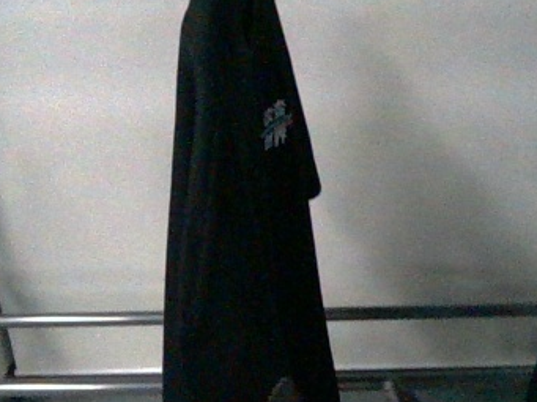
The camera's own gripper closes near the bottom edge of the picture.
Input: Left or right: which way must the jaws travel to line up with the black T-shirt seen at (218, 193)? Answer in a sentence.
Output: Relative to the end effector, the black T-shirt seen at (218, 193) falls on the left.
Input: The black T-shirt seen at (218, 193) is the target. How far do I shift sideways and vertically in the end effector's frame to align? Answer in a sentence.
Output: The in-plane displacement from the gripper axis to the black T-shirt seen at (218, 193) amounts to 4 centimetres to the left and 6 centimetres down.
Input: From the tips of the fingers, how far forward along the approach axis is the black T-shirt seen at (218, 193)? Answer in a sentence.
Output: The forward offset of the black T-shirt seen at (218, 193) from the gripper's fingertips along the approach axis is 21 centimetres.
